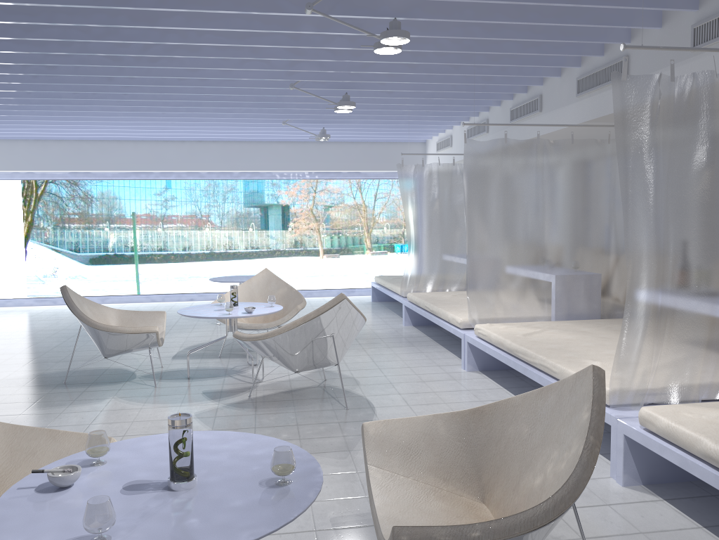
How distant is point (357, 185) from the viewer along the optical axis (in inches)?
458

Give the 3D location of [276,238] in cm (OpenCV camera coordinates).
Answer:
(-153, -58, 1149)

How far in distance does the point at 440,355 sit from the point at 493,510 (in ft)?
11.7

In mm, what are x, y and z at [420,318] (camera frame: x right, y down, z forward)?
(703, 557, 7206)

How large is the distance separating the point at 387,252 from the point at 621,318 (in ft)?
22.9

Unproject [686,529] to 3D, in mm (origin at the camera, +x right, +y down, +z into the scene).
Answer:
(1284, 1016, 2446)

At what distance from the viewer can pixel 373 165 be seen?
9.87 m

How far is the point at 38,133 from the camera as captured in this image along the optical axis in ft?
28.6

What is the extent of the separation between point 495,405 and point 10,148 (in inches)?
355

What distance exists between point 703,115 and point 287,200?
9.15m

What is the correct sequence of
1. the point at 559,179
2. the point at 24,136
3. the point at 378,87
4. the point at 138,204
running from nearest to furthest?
the point at 559,179 < the point at 378,87 < the point at 24,136 < the point at 138,204

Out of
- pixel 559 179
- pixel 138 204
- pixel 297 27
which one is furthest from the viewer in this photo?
pixel 138 204

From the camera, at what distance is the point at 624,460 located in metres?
2.83

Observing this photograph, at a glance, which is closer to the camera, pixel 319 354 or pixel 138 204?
pixel 319 354

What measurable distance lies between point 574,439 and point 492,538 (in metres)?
0.46

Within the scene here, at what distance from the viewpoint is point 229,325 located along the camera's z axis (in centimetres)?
495

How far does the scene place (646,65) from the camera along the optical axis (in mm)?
4253

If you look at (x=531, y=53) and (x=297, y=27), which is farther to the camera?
(x=531, y=53)

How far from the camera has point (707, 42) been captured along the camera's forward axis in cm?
364

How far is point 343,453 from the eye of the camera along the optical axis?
329cm

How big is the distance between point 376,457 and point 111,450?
0.89m

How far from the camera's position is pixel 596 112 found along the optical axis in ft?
16.1

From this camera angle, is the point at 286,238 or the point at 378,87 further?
the point at 286,238
